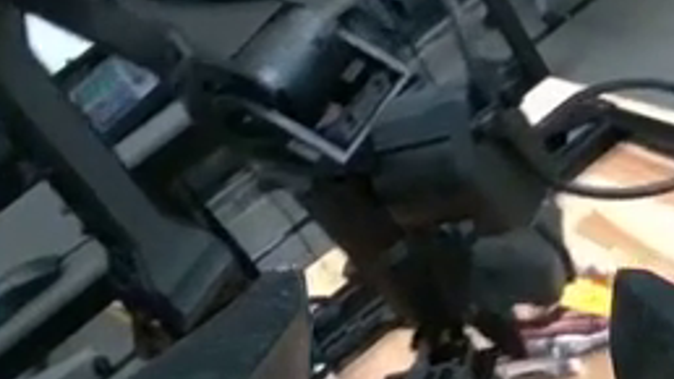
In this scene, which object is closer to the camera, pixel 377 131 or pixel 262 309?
pixel 262 309

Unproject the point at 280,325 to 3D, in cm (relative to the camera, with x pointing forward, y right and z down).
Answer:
(8.6, -0.5, 1.4)

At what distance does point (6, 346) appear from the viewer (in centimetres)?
103.2

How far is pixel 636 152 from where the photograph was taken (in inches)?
26.28

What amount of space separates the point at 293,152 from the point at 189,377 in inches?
13.26

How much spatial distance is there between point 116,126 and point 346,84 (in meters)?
0.729

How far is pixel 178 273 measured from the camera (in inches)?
23.85

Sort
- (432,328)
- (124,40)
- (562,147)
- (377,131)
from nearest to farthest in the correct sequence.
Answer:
(377,131)
(124,40)
(432,328)
(562,147)

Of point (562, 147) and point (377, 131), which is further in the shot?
point (562, 147)

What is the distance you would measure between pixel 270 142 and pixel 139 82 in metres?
0.804

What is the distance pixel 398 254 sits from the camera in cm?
45.1

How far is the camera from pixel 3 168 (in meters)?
3.196

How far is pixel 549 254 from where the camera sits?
17.71 inches

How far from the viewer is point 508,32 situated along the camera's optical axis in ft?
9.173

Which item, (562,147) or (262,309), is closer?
(262,309)

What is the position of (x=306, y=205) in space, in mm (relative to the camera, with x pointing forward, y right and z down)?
(448, -15, 8)

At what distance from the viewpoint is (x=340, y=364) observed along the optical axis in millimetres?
678

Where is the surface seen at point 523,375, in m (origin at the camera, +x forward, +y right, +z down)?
(0.550, 0.122, 0.121)

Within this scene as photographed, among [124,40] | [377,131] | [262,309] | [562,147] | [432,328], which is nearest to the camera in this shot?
[262,309]

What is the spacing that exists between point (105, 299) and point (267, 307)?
101.7 cm

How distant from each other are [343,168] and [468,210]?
2.47 inches

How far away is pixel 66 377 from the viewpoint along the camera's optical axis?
315.1 centimetres

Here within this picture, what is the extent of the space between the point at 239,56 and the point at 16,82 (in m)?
0.202
